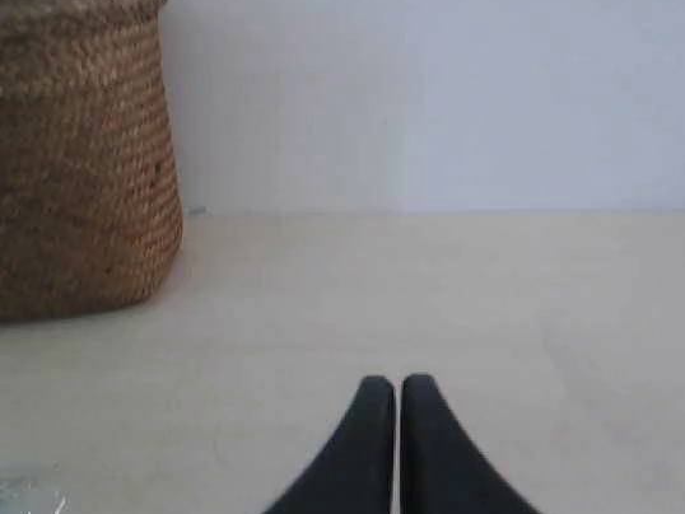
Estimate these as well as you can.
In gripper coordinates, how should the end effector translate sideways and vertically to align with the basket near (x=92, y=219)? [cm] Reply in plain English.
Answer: The in-plane displacement from the gripper axis to the basket near (x=92, y=219) amounts to 23 cm left and 7 cm down.
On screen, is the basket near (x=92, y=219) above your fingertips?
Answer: Yes.
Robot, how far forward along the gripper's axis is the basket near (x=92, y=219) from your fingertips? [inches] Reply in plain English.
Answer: The gripper's remaining advance to be level with the basket near (x=92, y=219) is 14 in.
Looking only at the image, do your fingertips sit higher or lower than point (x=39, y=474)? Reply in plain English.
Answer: In the image, the fingertips appear higher than point (x=39, y=474).
